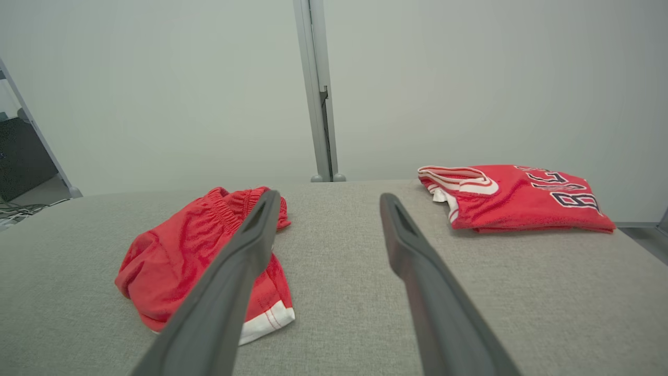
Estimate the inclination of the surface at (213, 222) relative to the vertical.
approx. 68°

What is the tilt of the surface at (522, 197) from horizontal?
approx. 4°

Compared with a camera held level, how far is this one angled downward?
approx. 30°

